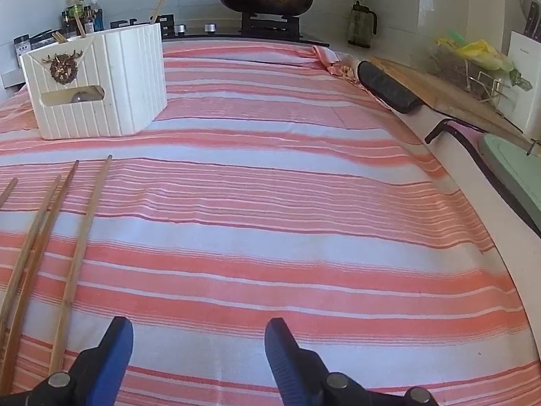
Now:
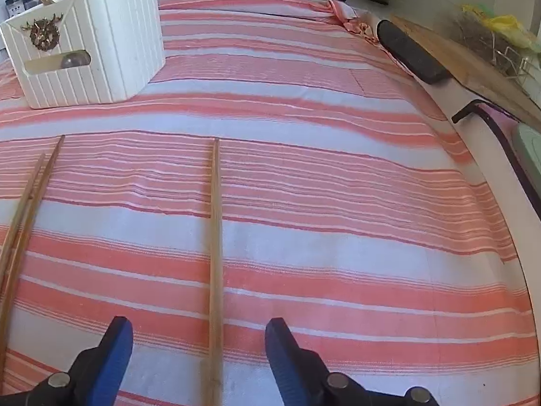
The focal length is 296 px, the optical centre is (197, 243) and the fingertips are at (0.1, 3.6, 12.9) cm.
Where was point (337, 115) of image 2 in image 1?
[320, 144]
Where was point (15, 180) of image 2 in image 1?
[31, 196]
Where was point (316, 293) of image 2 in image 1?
[309, 280]
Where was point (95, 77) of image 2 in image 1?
[107, 112]
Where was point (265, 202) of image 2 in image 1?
[259, 212]
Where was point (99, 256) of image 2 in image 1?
[113, 255]
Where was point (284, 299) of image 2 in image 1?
[280, 286]
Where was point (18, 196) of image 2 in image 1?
[35, 208]
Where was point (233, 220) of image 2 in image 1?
[232, 226]
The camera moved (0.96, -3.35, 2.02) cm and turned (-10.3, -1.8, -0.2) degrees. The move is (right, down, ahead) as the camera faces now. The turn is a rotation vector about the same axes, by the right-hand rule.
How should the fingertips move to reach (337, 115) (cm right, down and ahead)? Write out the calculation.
In image 1: (320, 144)
Lens distortion: too large to triangulate
Depth: about 23.2 cm
Right of the camera: about 12.8 cm
Down from the camera: about -11.8 cm
From the fingertips = (right, down, depth) - fingertips = (12.8, -11.8, 23.2) - (0.1, 3.6, 12.9) = (12.7, -15.4, 10.3) cm
Would the fingertips close on that exact spot? no
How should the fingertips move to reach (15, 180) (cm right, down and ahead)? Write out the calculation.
In image 1: (31, 196)
Lens distortion: too large to triangulate
Depth: about 21.7 cm
Right of the camera: about -15.8 cm
Down from the camera: about -5.4 cm
From the fingertips = (right, down, depth) - fingertips = (-15.8, -5.4, 21.7) - (0.1, 3.6, 12.9) = (-15.9, -9.0, 8.8) cm
Would the fingertips close on that exact spot? no
